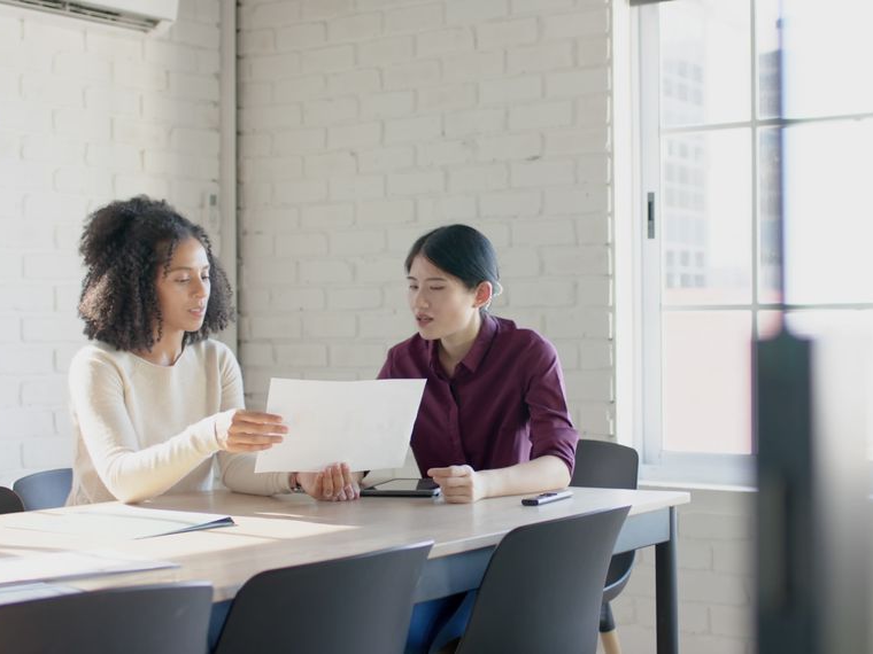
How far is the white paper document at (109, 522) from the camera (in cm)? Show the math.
Edge pixels: (10, 522), (234, 522)
Physical size ~ 36.9 cm
Size in pixels = 234 - 10 = 224 px
Focal length ~ 1170 px
Distance from the camera = focal length * physical size / size in pixels = 1170 * 36.9 / 224 = 192.7 cm
